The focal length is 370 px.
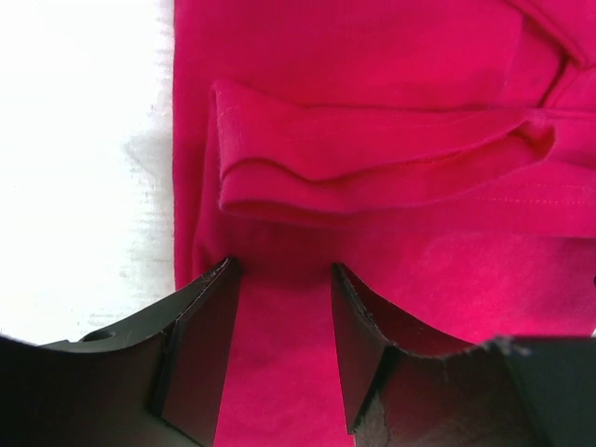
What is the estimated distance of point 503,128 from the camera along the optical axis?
5.16 inches

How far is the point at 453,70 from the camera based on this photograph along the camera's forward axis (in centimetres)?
12.8

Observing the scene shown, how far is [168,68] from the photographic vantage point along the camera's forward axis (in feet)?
0.39

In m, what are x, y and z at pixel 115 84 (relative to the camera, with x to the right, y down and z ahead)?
(-0.059, -0.047, 0.118)

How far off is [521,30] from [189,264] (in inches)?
5.83

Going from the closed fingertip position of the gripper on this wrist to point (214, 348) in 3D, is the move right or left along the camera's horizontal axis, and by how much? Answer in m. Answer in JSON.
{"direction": "left", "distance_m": 0.020}

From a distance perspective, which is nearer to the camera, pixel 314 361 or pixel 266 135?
pixel 266 135

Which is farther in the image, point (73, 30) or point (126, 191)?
point (126, 191)

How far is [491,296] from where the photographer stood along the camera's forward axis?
0.18 meters

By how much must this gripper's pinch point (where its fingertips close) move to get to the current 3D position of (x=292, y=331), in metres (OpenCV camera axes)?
(0.004, 0.030, 0.016)

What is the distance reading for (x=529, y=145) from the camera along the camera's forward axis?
0.14 meters

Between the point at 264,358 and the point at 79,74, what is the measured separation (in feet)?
0.44

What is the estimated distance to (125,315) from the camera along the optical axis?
0.511 feet

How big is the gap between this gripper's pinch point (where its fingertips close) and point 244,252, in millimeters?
18

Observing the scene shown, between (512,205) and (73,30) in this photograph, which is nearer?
(73,30)

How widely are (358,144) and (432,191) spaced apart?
3.4 centimetres

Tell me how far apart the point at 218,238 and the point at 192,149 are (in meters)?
0.03

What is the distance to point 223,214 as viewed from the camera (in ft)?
0.44

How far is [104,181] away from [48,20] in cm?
5.1

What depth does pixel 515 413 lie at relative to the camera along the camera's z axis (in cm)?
3.0

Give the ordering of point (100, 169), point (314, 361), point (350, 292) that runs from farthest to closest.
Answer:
point (314, 361) → point (100, 169) → point (350, 292)

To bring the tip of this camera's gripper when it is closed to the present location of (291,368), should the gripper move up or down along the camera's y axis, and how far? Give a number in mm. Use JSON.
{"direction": "down", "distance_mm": 50}

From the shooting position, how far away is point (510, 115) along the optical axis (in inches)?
5.20

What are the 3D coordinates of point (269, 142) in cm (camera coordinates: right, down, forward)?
(-0.8, -2.7, 11.7)

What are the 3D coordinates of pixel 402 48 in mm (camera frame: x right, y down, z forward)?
(36, -61, 123)

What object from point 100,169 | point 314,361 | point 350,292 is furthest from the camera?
point 314,361
